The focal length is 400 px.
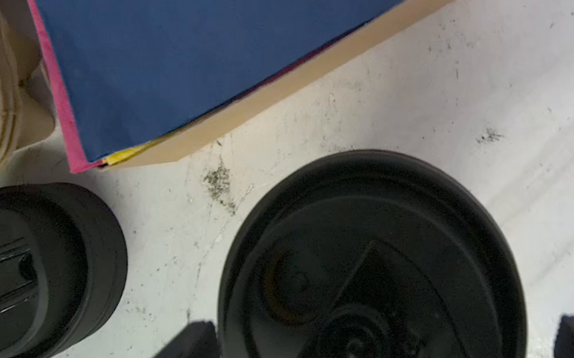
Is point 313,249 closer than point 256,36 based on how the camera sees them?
Yes

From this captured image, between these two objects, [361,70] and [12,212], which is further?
[12,212]

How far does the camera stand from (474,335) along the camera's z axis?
0.10 meters

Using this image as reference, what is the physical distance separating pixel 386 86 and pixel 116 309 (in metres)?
0.20

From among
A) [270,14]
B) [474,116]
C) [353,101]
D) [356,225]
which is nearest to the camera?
[356,225]

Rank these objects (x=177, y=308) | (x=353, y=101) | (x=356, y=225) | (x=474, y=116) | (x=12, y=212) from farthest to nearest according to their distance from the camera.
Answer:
(x=177, y=308) > (x=12, y=212) > (x=353, y=101) > (x=474, y=116) > (x=356, y=225)

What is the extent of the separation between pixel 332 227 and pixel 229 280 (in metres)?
0.03

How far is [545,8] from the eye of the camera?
7.19 inches

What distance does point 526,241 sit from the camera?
19.9 centimetres

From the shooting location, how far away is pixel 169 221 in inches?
10.48

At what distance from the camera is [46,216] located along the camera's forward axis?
0.25 m

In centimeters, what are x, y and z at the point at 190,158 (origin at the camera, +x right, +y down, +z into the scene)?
(-5.3, -1.3, 25.9)

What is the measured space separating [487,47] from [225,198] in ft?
0.56

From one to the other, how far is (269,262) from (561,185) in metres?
0.17

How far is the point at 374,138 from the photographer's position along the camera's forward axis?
22.2 centimetres

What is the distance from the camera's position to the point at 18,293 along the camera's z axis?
0.817 feet

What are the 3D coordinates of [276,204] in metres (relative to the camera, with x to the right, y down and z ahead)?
(-0.002, 0.006, 0.118)

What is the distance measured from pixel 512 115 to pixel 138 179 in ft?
0.72

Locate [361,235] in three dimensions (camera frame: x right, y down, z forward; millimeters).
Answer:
(20, 13, 105)

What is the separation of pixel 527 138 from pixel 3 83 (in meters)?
0.27

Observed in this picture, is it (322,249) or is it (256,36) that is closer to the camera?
(322,249)

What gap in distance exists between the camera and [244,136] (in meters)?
0.25

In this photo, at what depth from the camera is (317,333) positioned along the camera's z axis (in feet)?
0.36
